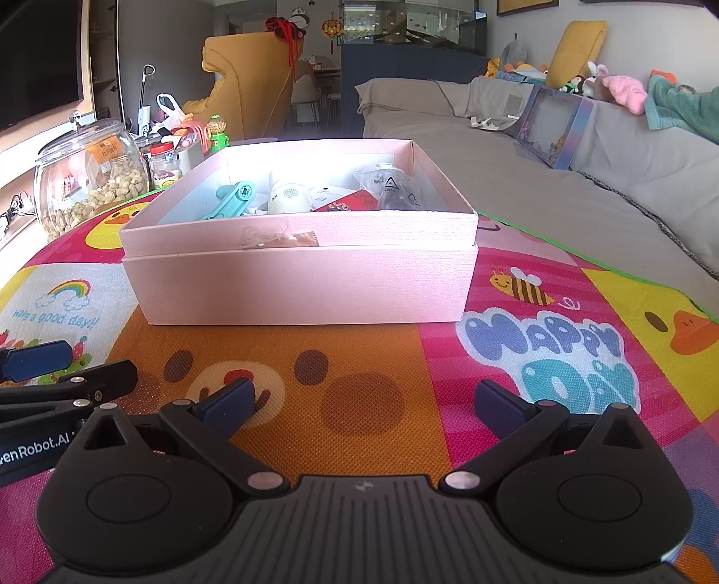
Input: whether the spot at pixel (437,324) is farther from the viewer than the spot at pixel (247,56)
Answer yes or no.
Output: No
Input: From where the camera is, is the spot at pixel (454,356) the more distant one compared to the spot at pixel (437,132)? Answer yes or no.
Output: No
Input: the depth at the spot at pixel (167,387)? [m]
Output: 0.152
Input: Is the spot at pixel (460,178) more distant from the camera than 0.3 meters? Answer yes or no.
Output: Yes
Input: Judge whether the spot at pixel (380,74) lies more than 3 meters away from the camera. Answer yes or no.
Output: No
